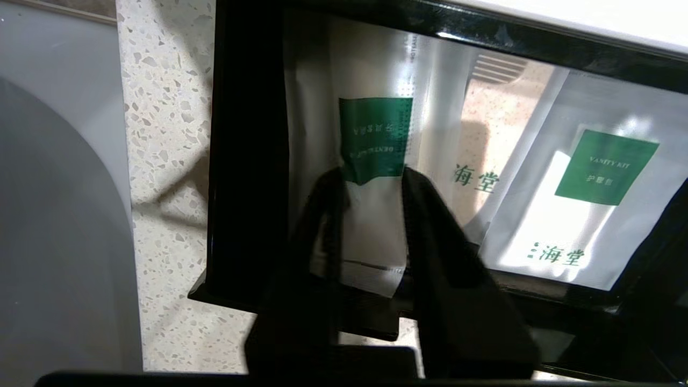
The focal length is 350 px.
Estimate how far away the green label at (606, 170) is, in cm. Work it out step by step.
True size ≈ 2.9 cm
Edge pixels: (600, 203), (613, 135)
Size in the image = √((613 - 600)² + (203 - 135)²) = 69 px
Distance from the camera = focal length × true size / size in the image = 350 × 2.9 / 69 = 14.7 cm
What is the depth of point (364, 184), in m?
0.132
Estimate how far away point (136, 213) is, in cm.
19.0
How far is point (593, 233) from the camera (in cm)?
15.1
